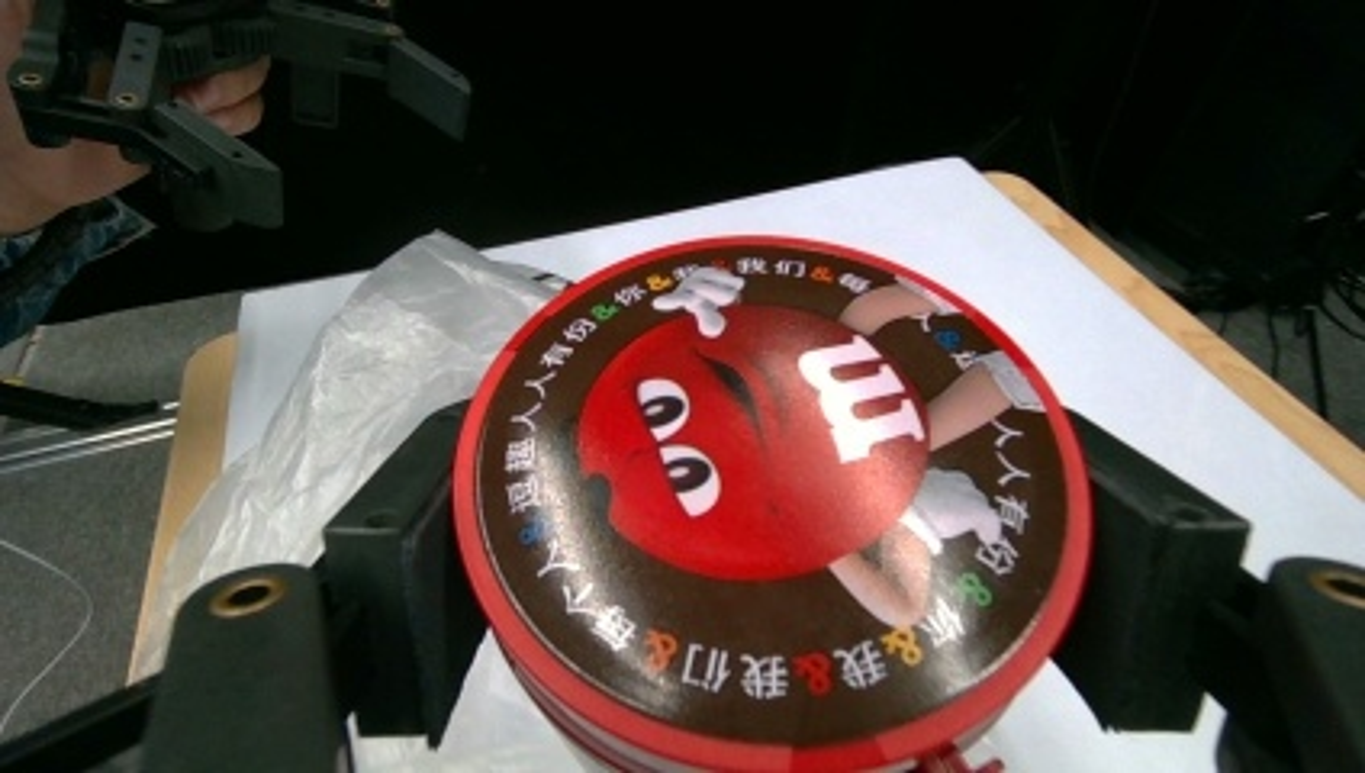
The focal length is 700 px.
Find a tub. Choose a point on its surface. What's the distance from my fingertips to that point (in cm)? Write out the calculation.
Where the fingertips would meet: pixel (736, 427), depth ≈ 11.2 cm
Tub: pixel (774, 484), depth ≈ 5.9 cm
Forward = object depth − fingertip depth = 5.9 − 11.2 = -5.3 cm
Right of the fingertips ≈ -0.1 cm
Down from the fingertips ≈ 0.2 cm
Distance = √(forward² + right² + down²) = √((-5.3)² + (-0.1)² + 0.2²) = 5.3 cm
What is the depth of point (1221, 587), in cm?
6.2
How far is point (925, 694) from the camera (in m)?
0.049
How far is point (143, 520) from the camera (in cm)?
109.4
